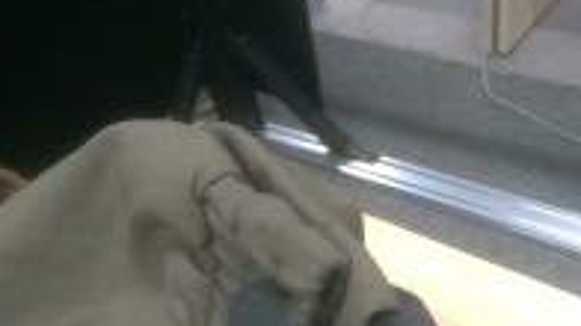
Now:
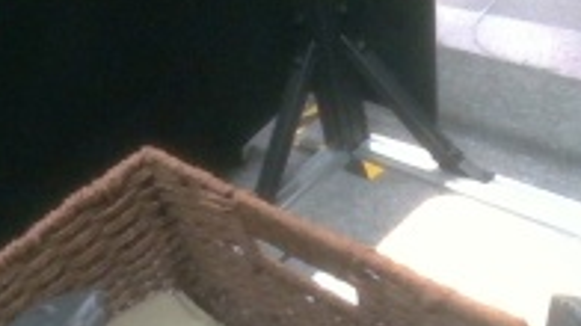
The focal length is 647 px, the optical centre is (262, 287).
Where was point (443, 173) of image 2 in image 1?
[333, 156]
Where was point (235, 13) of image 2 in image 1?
[119, 13]
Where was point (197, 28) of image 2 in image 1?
[81, 30]
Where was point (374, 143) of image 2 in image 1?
[270, 131]
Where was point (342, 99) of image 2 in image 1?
[233, 91]
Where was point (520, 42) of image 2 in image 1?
[404, 28]
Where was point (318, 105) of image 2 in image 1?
[212, 99]
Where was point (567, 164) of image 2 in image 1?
[446, 142]
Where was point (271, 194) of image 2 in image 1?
hidden
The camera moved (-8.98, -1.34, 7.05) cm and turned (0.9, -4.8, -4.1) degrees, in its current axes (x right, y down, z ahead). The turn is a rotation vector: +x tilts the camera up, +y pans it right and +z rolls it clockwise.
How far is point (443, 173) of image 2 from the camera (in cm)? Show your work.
Match in image 1: (333, 156)
Lens distortion: small
With the camera's turn undone = (333, 156) rotated by (-0.9, 4.8, 4.1) degrees = (397, 172)
Shift in x = 397 - 443 = -46 px
Pixels from centre = 397 - 262 = 135 px
Depth = (focal length * move right - pixels from centre * move ahead) / shift = (647 * (-8.98) - 135 * 7.05) / (-46) = (-5810.06 - 951.75) / (-46) = -6761.81 / (-46) = 147.0 cm
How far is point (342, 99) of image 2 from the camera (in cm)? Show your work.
Match in image 1: (233, 91)
Lens distortion: small
With the camera's turn undone = (233, 91) rotated by (-0.9, 4.8, 4.1) degrees = (301, 102)
Shift in x = 301 - 342 = -41 px
Pixels from centre = 301 - 262 = 39 px
Depth = (focal length * move right - pixels from centre * move ahead) / shift = (647 * (-8.98) - 39 * 7.05) / (-41) = (-5810.06 - 274.95) / (-41) = -6085.01 / (-41) = 148.4 cm
